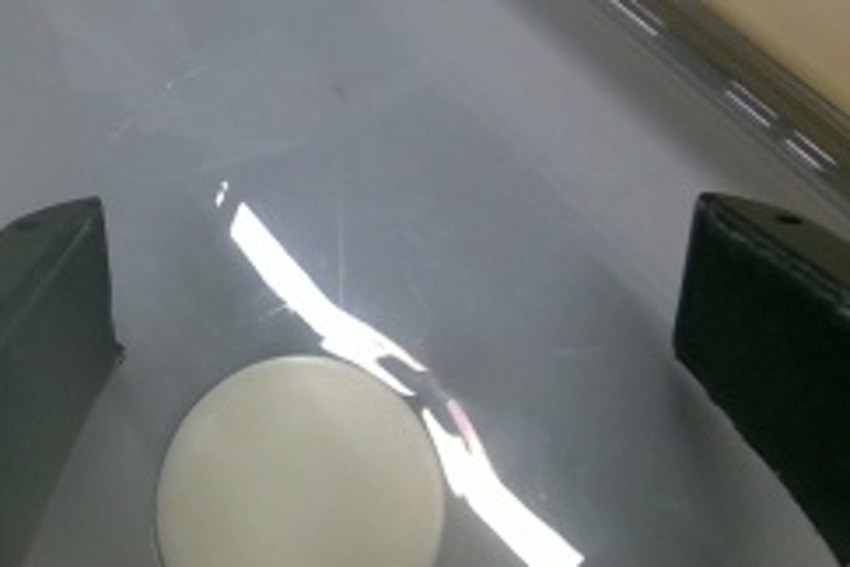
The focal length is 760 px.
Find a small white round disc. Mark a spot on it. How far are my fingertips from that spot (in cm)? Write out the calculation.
Where the fingertips would meet: pixel (387, 253), depth: about 11.2 cm
Small white round disc: pixel (299, 481), depth: about 9.5 cm
Forward = object depth - fingertip depth = 9.5 - 11.2 = -1.7 cm
Right of the fingertips: about -1.2 cm
Down from the fingertips: about 2.7 cm
Distance = sqrt(forward^2 + right^2 + down^2) = sqrt((-1.7)^2 + (-1.2)^2 + 2.7^2) = 3.4 cm
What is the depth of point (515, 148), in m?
0.12
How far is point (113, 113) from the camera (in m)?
0.13
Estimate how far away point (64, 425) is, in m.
0.07
